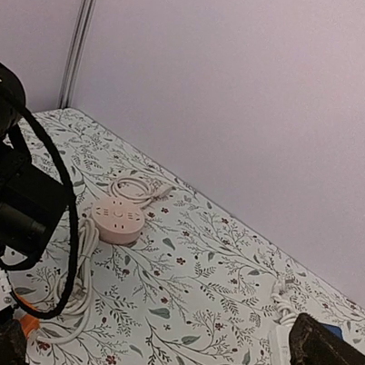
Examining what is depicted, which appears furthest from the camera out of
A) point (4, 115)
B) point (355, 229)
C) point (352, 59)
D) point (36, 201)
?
point (355, 229)

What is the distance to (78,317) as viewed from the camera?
380 mm

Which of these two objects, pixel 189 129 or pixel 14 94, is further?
pixel 189 129

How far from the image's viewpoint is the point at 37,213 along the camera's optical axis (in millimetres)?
213

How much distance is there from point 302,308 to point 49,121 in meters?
0.786

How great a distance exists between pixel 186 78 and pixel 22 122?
454mm

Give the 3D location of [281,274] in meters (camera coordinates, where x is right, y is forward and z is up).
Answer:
(0.211, 0.612, -0.191)

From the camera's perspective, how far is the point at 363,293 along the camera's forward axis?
59.2 cm

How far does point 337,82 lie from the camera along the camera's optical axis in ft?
1.733

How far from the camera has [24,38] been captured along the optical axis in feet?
2.306

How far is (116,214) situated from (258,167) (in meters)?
0.323

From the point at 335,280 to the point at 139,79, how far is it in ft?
2.274

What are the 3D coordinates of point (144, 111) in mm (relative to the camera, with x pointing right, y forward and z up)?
(-100, 797, 188)

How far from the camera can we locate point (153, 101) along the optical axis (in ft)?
2.530

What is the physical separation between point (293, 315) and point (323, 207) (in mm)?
231

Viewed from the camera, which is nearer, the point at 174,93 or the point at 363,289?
the point at 363,289

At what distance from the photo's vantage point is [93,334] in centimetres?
36.7

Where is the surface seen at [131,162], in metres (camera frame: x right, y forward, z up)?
(-0.128, 0.777, 0.052)

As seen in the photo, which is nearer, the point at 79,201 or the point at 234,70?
the point at 79,201

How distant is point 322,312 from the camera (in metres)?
0.551

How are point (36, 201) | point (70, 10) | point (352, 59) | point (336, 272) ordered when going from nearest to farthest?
1. point (36, 201)
2. point (352, 59)
3. point (336, 272)
4. point (70, 10)

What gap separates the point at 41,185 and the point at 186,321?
323mm

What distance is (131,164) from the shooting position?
0.767 m
